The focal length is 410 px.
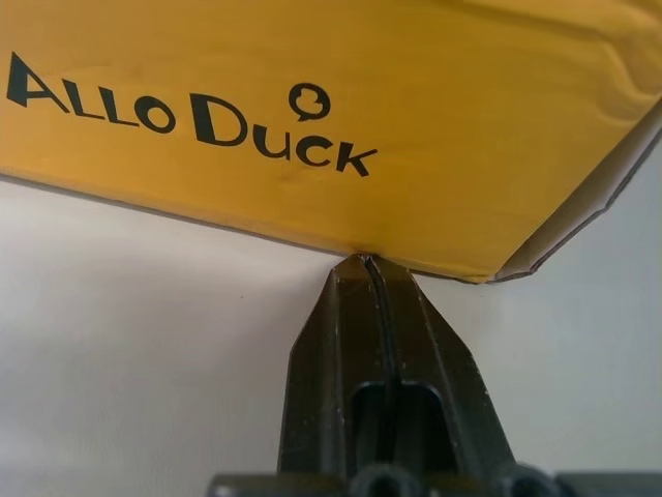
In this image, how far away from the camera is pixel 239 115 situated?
7.0cm

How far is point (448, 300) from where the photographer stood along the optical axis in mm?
102

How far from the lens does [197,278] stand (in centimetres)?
9.9

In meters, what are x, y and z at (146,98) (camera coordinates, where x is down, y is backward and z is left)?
(-0.026, -0.070, 0.032)

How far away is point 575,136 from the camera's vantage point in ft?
0.208

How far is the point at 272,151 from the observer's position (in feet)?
0.246

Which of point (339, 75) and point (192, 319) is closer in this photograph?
point (339, 75)

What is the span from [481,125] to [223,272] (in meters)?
0.067

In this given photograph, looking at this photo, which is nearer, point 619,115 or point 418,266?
point 619,115

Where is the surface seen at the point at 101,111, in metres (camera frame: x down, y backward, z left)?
(-0.025, -0.074, 0.042)

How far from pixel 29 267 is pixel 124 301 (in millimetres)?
25

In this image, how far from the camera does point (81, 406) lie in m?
0.085

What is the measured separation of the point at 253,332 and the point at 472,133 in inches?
2.48

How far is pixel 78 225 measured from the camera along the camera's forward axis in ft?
0.334

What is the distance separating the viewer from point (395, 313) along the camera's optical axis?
2.76 inches

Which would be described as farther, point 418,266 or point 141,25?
point 418,266

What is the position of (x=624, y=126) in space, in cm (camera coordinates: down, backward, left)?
(-1.9, -6.2, -4.5)

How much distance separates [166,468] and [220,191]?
0.057 m

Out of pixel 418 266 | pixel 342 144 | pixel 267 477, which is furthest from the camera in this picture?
pixel 418 266

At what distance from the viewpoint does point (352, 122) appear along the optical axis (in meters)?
0.067

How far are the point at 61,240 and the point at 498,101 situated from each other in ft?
0.333

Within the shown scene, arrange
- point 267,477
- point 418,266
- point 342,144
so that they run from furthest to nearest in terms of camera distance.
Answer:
point 418,266 > point 342,144 > point 267,477

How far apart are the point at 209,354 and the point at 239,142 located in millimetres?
48
